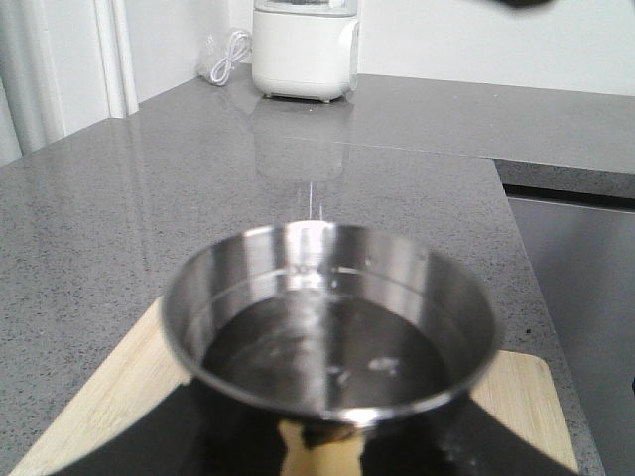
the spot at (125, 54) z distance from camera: 82 cm.
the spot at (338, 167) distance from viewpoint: 68 cm.
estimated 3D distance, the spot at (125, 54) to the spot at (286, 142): 31 cm.
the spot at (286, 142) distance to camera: 76 cm.
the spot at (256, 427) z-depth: 8 cm.
